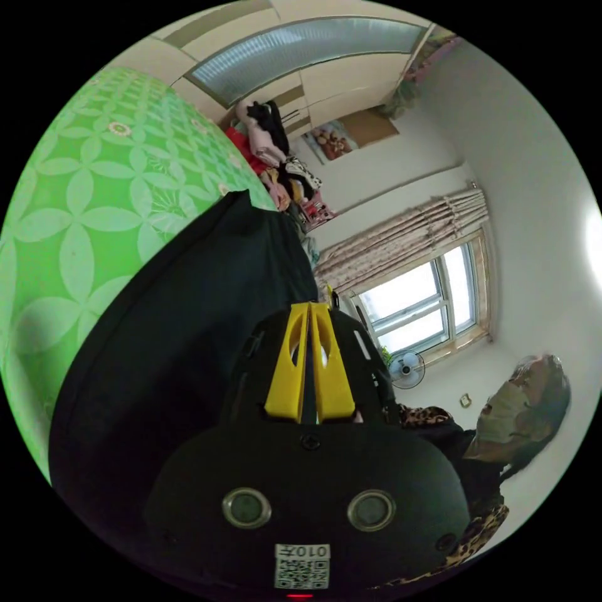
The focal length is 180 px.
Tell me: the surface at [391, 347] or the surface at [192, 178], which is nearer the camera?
The surface at [192, 178], by the look of it.
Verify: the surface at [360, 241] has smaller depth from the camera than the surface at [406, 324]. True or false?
true
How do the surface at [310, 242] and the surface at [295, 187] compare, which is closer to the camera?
The surface at [295, 187], by the look of it.
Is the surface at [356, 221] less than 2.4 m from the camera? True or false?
true
